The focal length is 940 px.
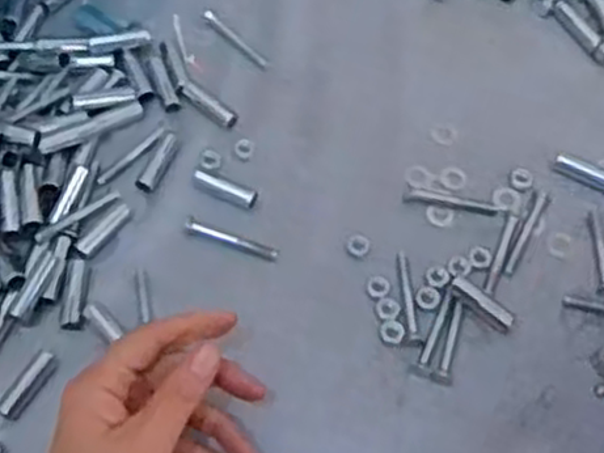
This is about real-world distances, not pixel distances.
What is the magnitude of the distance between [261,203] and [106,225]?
9.1 centimetres

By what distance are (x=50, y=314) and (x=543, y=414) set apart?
26.6 centimetres

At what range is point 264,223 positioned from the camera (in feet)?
1.79

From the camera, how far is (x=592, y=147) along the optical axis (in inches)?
23.08

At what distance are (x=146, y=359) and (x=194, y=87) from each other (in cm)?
21.5

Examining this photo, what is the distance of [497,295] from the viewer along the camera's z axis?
21.02 inches

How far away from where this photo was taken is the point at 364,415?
495 millimetres

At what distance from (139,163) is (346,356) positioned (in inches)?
6.63

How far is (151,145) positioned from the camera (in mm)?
563

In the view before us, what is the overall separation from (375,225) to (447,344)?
0.08 meters

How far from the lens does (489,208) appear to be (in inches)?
22.03

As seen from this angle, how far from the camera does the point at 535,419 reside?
499 millimetres

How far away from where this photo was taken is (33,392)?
48.5cm

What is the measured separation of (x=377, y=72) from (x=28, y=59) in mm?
225

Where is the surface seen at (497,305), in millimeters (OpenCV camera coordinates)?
(105, 43, 524)

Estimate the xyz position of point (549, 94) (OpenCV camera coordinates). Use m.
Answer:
(0.154, -0.083, 0.604)

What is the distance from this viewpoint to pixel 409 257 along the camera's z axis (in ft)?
1.77

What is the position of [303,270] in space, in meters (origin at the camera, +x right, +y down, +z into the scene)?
(0.000, 0.025, 0.533)
